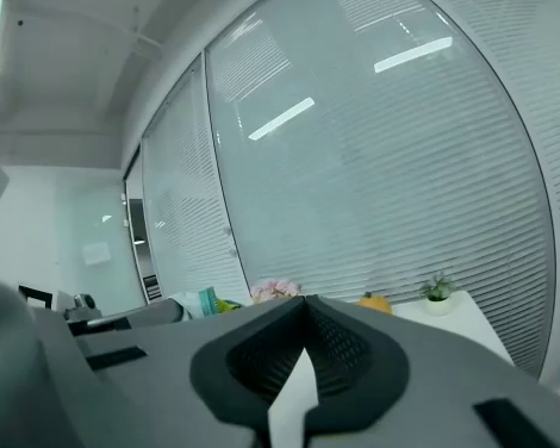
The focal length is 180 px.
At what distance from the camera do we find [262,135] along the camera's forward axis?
0.646 m

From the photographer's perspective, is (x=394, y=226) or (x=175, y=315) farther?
(x=394, y=226)

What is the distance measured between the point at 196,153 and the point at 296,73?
65.4 centimetres

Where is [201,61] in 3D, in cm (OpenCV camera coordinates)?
(-52.9, -99.0, 85.3)

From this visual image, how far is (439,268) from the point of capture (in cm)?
36.6

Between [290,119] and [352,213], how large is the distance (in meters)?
0.393

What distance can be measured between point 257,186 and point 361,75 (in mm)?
527

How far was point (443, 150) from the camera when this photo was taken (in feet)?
1.073

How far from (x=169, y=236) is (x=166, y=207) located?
197 mm

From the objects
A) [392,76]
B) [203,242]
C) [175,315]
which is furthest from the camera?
[203,242]

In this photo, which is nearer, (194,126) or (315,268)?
(315,268)

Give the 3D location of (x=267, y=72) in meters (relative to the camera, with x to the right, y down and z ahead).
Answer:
(-0.074, -0.628, 0.612)

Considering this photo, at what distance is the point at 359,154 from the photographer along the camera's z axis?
0.460 meters

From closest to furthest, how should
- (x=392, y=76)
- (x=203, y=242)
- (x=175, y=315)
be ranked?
(x=175, y=315) → (x=392, y=76) → (x=203, y=242)

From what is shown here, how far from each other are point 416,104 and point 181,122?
4.166 ft

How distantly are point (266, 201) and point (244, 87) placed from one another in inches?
21.19

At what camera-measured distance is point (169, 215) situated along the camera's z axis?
114.1 cm

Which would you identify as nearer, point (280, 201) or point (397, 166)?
point (397, 166)

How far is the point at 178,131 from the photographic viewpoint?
1.049 meters

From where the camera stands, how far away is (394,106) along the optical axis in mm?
380

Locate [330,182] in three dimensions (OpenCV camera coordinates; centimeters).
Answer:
(15.2, -12.5, 51.9)

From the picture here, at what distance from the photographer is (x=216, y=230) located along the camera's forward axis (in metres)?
0.835

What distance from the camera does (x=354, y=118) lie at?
0.453m
